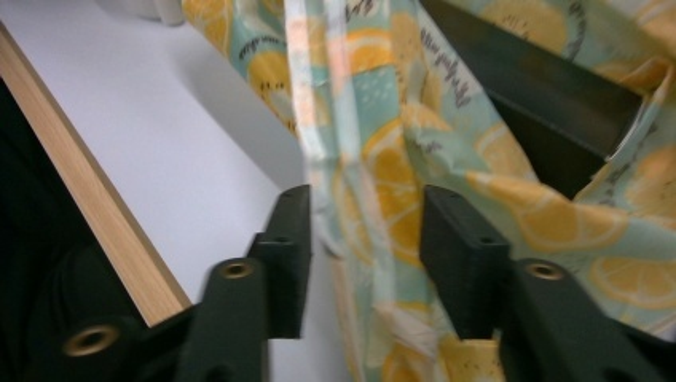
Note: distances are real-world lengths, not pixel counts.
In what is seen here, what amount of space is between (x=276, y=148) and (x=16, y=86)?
0.177 m

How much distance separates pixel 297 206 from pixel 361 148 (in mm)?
24

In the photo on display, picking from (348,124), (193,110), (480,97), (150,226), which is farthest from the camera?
(193,110)

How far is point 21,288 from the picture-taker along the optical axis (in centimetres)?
21.1

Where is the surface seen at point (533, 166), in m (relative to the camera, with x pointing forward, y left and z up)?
(0.143, -0.082, 0.011)

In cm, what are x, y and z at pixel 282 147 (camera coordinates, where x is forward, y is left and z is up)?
(18.8, 2.9, 2.4)

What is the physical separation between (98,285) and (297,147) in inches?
6.35

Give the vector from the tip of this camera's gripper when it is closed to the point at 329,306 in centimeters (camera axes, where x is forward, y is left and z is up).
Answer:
(3.0, 1.2, -3.9)

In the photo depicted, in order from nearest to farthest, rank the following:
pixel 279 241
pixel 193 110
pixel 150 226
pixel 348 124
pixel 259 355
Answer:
pixel 259 355
pixel 279 241
pixel 348 124
pixel 150 226
pixel 193 110

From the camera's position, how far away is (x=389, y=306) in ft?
0.304

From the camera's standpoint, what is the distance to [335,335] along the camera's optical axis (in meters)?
0.136

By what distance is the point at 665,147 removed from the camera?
5.49 inches

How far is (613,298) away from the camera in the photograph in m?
0.100

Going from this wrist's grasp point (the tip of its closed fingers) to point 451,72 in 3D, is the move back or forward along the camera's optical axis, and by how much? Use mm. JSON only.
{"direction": "forward", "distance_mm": 23}

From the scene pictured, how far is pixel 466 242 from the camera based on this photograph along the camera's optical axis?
0.072m

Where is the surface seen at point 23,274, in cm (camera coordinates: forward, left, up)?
(21.6, 19.7, -5.2)

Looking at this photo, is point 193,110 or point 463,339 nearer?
point 463,339

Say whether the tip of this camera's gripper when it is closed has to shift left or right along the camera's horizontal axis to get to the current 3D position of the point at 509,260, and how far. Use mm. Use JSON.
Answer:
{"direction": "right", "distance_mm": 26}

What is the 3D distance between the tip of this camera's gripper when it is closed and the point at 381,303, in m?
0.029

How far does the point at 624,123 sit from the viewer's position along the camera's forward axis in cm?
13.4

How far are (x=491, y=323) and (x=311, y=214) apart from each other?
0.164ft

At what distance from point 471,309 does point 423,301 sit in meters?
0.022

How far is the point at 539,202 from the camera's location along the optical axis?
0.094 metres

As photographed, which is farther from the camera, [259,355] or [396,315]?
[396,315]

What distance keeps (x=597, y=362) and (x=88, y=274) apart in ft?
0.881

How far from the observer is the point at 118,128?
18.7 centimetres

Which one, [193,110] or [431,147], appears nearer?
[431,147]
